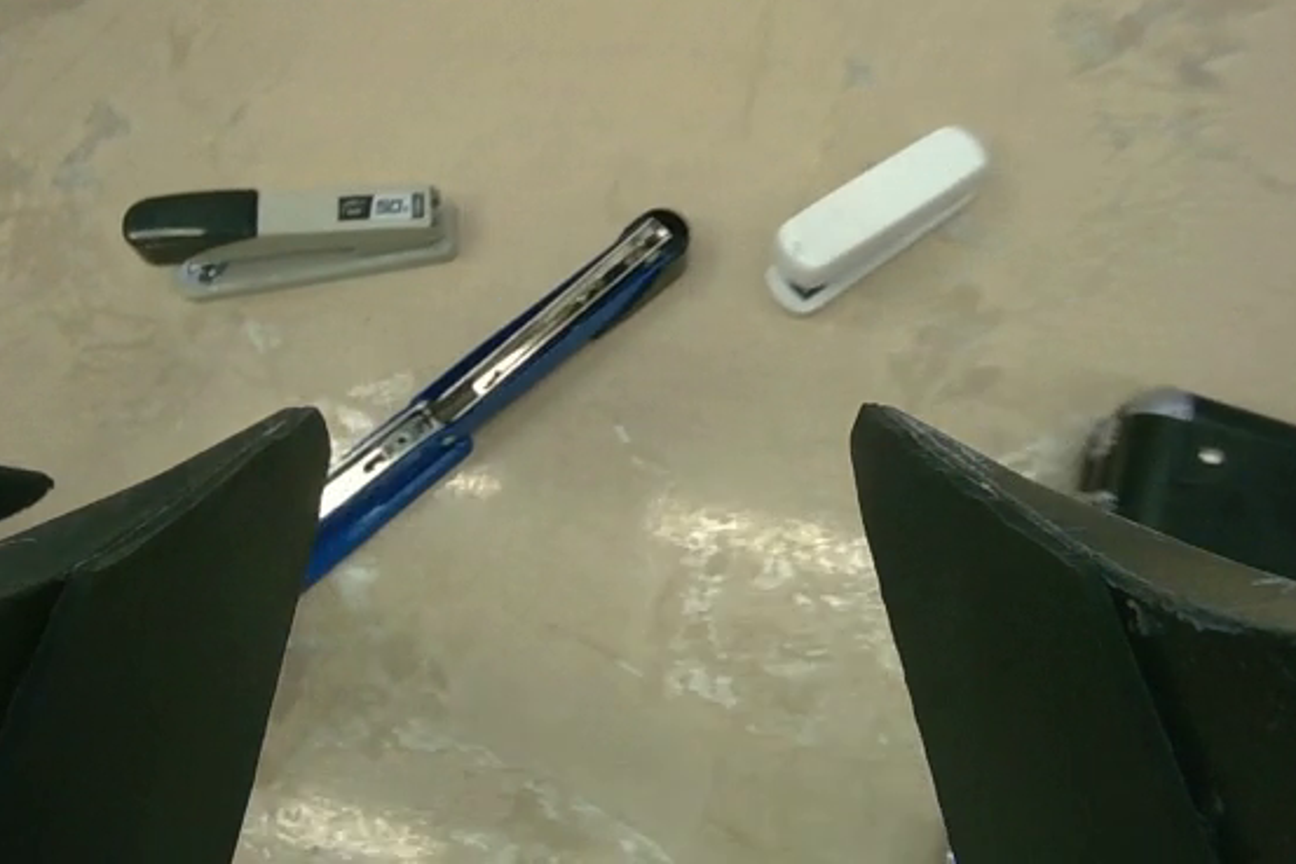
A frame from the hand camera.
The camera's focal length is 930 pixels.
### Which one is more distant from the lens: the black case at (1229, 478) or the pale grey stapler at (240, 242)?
the pale grey stapler

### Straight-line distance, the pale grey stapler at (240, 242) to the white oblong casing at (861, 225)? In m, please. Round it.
about 0.28 meters

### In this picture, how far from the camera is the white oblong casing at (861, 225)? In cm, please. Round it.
about 38 centimeters

